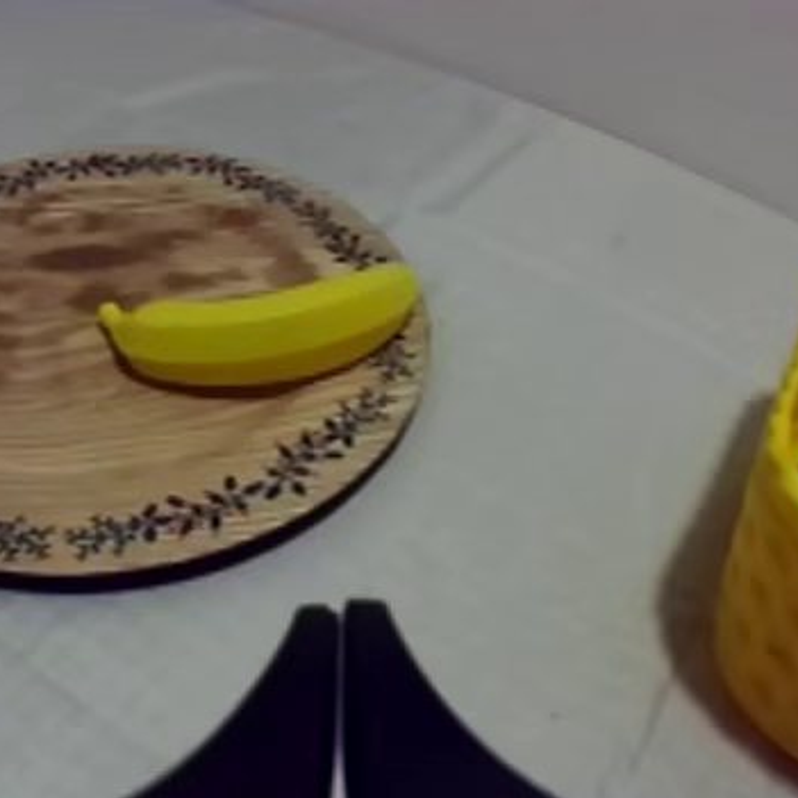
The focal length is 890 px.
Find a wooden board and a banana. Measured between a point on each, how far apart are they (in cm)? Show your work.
Wooden board: pixel (23, 464), depth: about 32.7 cm
Banana: pixel (278, 337), depth: about 35.5 cm
Gap in the image plane: about 11.1 cm
Depth gap = 35.5 - 32.7 = 2.8 cm
Total distance = sqrt(gap in the image plane^2 + depth gap^2) = sqrt(11.1^2 + 2.8^2) = 11.4 cm
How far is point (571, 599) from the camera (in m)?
0.33
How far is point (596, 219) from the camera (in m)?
0.52
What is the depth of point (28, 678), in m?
0.27
